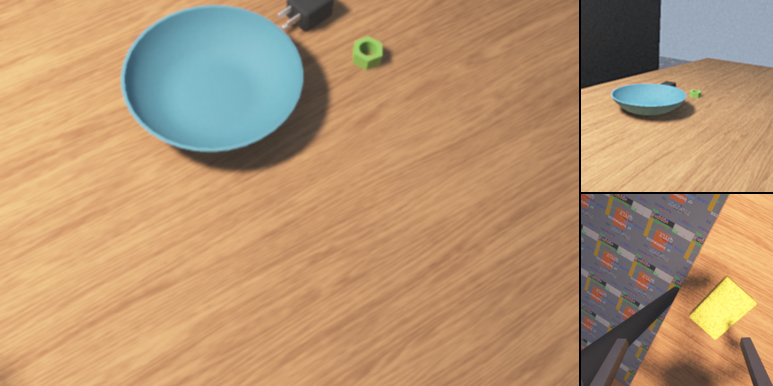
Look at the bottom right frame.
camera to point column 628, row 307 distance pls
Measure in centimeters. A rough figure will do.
130 cm, roughly.
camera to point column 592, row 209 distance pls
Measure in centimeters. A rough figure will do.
115 cm, roughly.
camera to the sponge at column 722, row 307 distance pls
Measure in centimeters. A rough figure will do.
19 cm, roughly.
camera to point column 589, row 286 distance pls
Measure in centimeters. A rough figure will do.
138 cm, roughly.
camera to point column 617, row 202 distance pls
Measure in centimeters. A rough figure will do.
107 cm, roughly.
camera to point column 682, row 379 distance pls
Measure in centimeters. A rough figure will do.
28 cm, roughly.
